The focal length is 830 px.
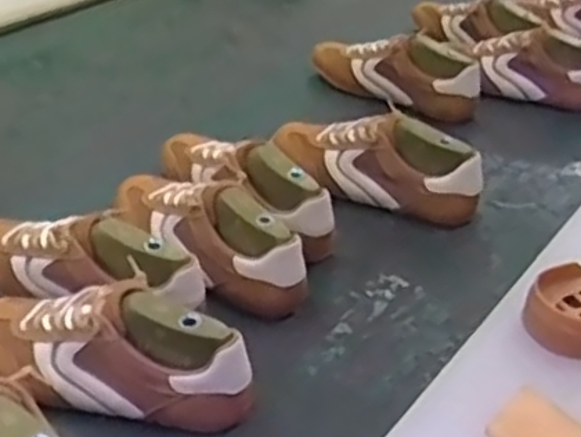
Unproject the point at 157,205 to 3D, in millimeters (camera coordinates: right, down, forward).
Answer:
(-130, -13, 809)

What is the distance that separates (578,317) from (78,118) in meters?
0.677

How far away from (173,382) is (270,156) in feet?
0.912

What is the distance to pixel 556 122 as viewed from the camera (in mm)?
1100

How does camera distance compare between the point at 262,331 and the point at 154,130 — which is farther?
the point at 154,130

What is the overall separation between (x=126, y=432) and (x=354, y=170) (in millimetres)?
385

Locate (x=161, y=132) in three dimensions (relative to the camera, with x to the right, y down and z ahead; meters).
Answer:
(-0.157, -0.105, 1.015)

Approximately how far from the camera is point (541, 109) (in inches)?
44.31

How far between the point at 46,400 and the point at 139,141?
0.438m

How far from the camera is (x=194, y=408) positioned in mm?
608

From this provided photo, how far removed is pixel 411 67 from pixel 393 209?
0.274 metres

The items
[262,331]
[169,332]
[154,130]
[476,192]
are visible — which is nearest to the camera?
[169,332]

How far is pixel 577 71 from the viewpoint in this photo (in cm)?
108.5

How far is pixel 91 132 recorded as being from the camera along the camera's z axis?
1.024 metres

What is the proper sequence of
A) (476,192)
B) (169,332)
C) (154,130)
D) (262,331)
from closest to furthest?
(169,332), (262,331), (476,192), (154,130)

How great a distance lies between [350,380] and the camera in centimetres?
65.6

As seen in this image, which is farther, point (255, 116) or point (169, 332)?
point (255, 116)

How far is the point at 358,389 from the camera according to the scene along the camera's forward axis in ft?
2.113

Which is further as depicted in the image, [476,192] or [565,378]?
[476,192]

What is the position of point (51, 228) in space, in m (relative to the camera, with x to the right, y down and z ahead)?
(-0.203, 0.009, 0.711)

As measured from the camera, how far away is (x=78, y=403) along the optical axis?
0.629 m

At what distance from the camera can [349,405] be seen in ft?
2.051

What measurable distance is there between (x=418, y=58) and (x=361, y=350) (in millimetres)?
494
